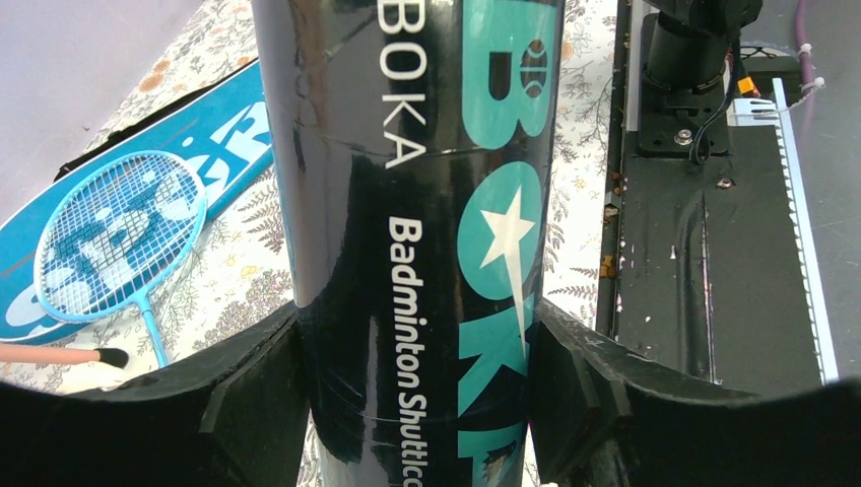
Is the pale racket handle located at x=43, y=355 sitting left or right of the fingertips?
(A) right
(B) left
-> (B)
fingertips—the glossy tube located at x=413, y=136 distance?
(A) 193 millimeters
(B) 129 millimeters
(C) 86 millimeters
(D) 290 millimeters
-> (C)
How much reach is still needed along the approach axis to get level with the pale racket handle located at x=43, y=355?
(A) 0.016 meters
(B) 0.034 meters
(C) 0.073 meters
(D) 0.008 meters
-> (C)
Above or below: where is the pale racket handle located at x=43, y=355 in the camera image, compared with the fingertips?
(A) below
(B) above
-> (A)
